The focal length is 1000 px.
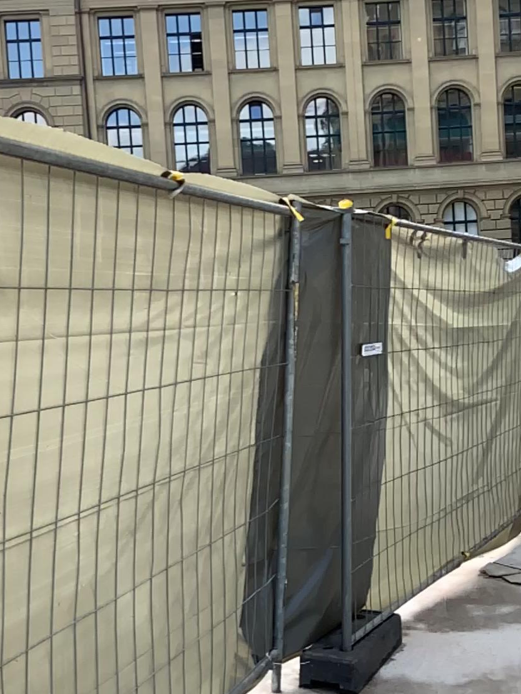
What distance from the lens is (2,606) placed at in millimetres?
2355

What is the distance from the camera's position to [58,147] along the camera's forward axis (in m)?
2.40

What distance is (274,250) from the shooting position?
382 cm

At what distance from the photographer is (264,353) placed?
12.7 feet

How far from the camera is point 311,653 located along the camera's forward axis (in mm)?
4201

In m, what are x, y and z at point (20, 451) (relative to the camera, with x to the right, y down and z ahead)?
(-0.56, 0.25, 2.38)

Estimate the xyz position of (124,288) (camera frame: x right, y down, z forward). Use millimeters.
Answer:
(-378, -164, 2783)

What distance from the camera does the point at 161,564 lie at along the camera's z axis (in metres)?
3.13

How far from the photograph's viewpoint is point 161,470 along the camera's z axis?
3101mm

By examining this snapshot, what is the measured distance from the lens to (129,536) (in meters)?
2.91

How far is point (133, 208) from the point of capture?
279cm

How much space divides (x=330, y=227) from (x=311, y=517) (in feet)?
3.99

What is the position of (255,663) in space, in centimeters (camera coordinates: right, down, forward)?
(-2, 125, 397)

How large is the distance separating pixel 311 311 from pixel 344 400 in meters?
0.46
